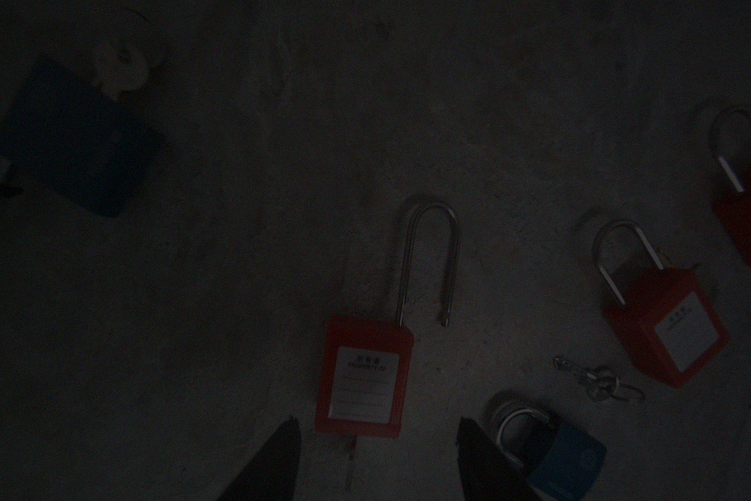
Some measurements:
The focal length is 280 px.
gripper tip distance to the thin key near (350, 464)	7 centimeters
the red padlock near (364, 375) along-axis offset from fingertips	3 centimeters
